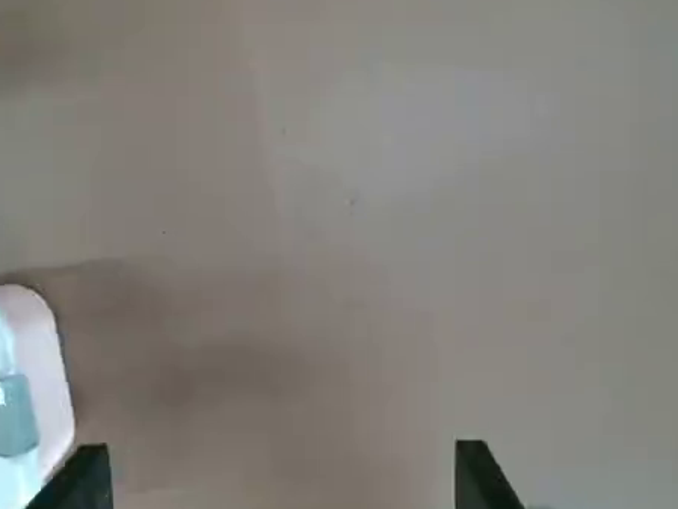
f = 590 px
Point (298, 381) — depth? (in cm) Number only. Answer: 62.1
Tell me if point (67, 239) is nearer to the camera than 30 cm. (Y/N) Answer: N
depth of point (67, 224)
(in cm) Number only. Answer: 60.0
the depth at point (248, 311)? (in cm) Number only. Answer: 61.3
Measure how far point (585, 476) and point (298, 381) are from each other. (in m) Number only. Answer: 0.323
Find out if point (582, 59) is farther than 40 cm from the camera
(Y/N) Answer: Y
